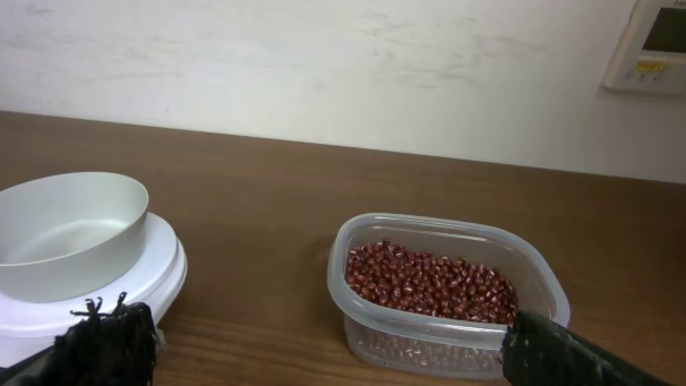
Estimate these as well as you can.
**Question:** quick check: the point at x=481, y=288 or the white panel at x=659, y=29 closer to cam?
**Answer:** The point at x=481, y=288.

**Question:** Which of these two is further from the camera: the point at x=144, y=134, the point at x=251, y=206?
**Answer:** The point at x=144, y=134.

**Question:** The point at x=214, y=207 or the point at x=157, y=51: which one is farther away from the camera?
**Answer:** The point at x=157, y=51.

**Question:** depth of the point at x=585, y=305
**Answer:** 13.8 in.

**Question:** For this image, determine the depth of the point at x=33, y=290.
**Answer:** 9.1 in.

**Question:** If I drew a straight line from the point at x=144, y=134 to the white panel at x=659, y=29, how long would it be?
**Answer:** 30.5 in.

**Question:** How far from the point at x=251, y=206 is the point at x=585, y=305?
**Answer:** 14.4 in.

